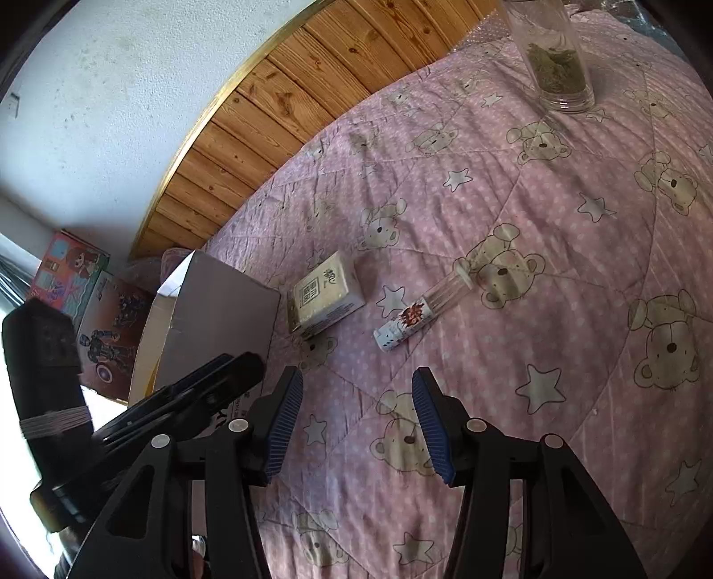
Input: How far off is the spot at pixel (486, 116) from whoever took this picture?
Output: 22.1 cm
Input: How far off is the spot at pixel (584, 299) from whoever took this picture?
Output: 12.0 cm
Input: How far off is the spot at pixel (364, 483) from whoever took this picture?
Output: 16.6 cm
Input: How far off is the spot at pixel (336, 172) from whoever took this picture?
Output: 37.0 cm
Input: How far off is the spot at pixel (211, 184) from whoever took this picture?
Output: 58.2 cm
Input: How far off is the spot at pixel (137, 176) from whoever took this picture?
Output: 50.9 cm
